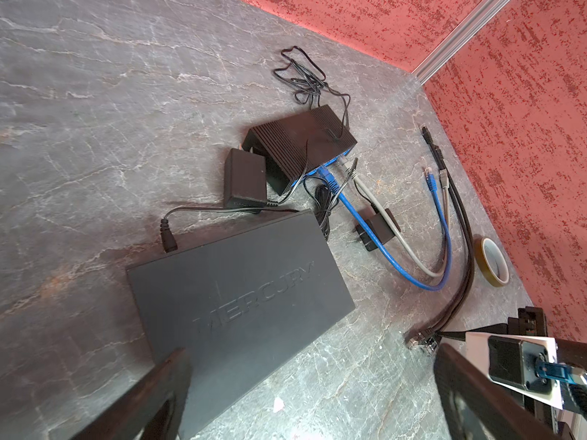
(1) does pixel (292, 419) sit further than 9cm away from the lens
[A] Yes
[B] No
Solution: [A] Yes
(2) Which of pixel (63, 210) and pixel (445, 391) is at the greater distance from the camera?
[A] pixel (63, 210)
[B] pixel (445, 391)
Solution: [A] pixel (63, 210)
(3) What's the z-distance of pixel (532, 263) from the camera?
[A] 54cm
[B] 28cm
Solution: [A] 54cm
